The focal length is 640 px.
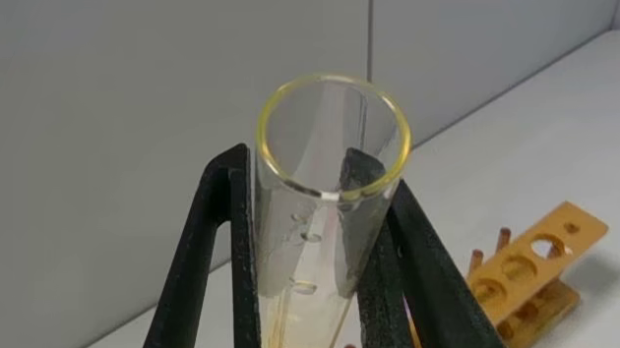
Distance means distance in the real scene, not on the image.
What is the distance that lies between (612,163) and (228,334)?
390mm

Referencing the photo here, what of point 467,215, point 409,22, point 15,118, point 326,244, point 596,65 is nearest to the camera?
point 326,244

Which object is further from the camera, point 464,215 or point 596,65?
point 596,65

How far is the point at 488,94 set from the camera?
681mm

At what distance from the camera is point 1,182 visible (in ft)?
1.20

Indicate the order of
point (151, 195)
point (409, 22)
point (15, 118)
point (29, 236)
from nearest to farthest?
point (15, 118) < point (29, 236) < point (151, 195) < point (409, 22)

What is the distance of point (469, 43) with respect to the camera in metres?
0.61

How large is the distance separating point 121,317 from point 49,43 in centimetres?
24.3

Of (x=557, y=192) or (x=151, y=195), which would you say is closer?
(x=151, y=195)

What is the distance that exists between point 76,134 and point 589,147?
484 millimetres

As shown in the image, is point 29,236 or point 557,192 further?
point 557,192

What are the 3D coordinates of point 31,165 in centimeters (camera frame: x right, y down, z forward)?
(-17.0, -0.5, 37.3)

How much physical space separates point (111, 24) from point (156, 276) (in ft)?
0.72

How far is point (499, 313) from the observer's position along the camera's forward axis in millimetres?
405

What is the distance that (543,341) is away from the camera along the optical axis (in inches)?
18.92

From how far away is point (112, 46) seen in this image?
1.212 ft

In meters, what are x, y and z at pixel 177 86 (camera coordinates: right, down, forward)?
(-0.089, -0.058, 0.417)

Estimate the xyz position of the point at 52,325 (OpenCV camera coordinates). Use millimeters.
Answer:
(-192, 114, 453)

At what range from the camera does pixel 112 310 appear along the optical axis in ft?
1.59

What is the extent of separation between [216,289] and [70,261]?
0.14 m

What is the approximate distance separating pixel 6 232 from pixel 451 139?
0.43 meters

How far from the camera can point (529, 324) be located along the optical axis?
0.48m

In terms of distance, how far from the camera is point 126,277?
0.48 meters
